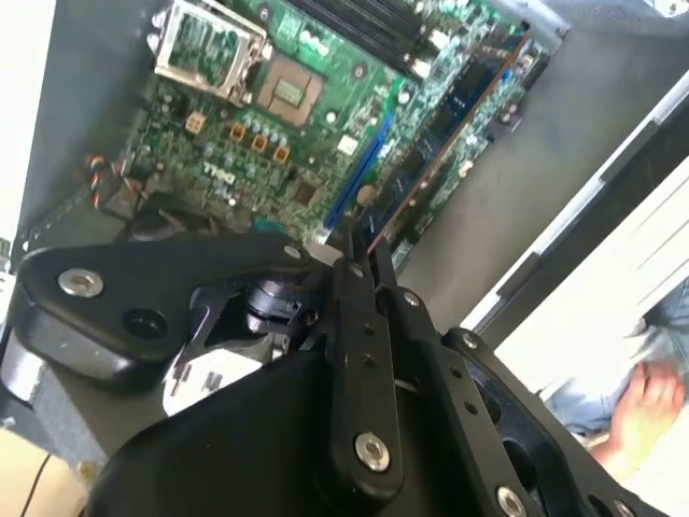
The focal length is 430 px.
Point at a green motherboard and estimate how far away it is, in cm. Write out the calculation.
Location: (264, 161)
Edges: (326, 26), (326, 237)
Span in pixels = 237 - 26 = 211 px
Physical span ~ 16.8 cm
Distance from the camera = focal length * physical span / span in pixels = 430 * 16.8 / 211 = 34.2 cm
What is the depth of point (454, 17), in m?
0.30
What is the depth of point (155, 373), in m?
0.07
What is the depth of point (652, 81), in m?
0.22
